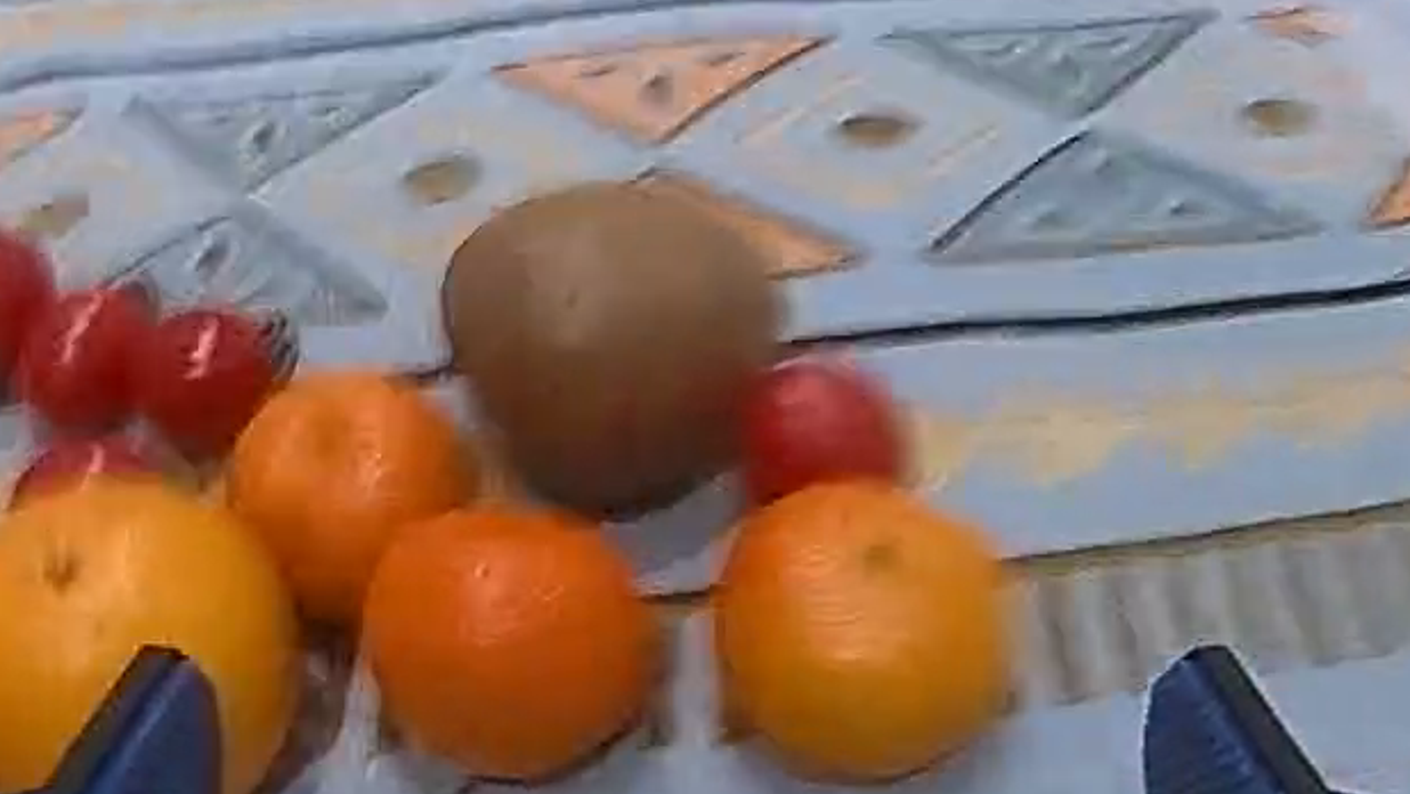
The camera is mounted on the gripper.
> In the robot's view, is the kiwi wider than 4 cm?
[1] Yes
[2] No
1
> Looking through the camera, how would the tomato at (806, 425) have to move, left/right, up/down and forward/back, to end up at the kiwi at (603, 311)?
[1] right: 3.2 cm, up: 1.8 cm, forward: 0.3 cm
[2] left: 3.2 cm, up: 1.8 cm, forward: 0.3 cm
2
